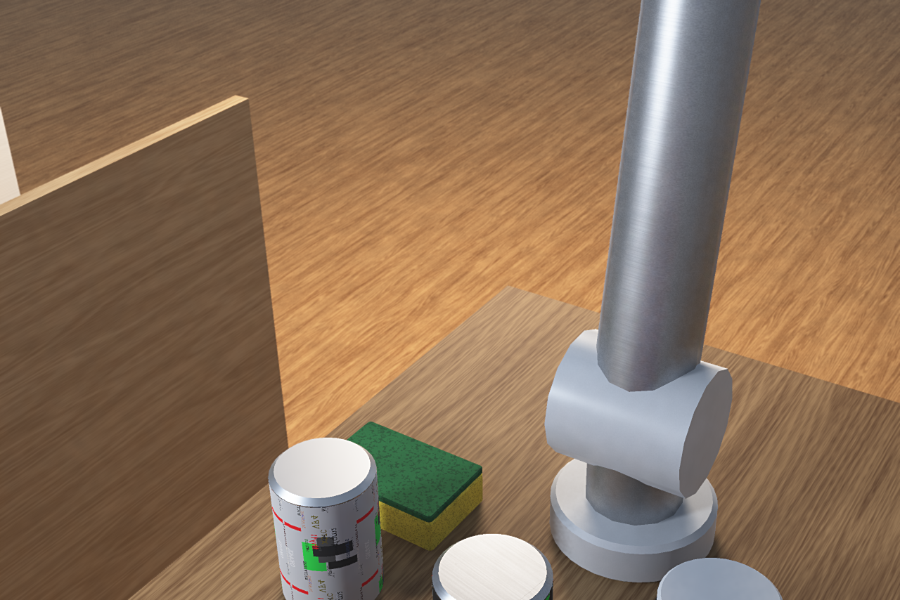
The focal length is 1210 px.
### Which of the can @ (327, 521) and the sponge @ (420, 485) is at the greater distance from the camera?
the sponge

### How far off is the spot at (308, 131) from whoever took this picture in millimeters?
3694 mm

### Estimate depth: the spot at (323, 533). Use millimeters.
807 mm

### Where along the depth axis is the spot at (629, 111), counting from the camera in millimeters?
786 mm

### 410 mm — is the spot at (628, 350) closer than that to the camera?
no

